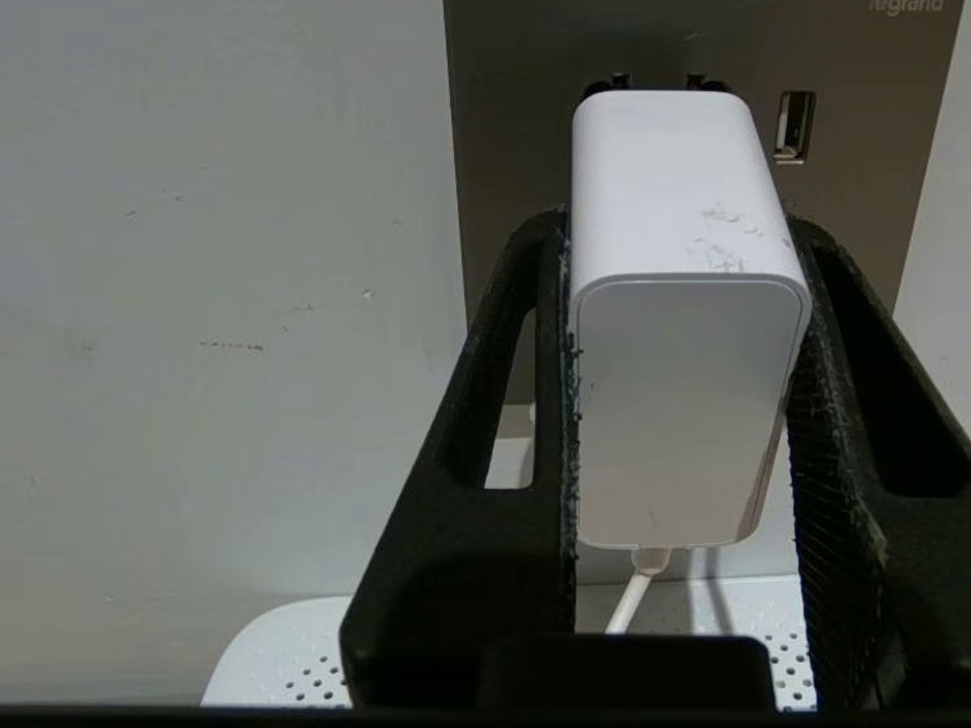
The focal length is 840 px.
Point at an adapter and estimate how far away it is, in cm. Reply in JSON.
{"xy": [683, 318], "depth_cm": 11.1}
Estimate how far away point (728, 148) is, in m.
0.130
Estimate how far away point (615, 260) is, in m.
0.109
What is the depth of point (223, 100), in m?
0.152
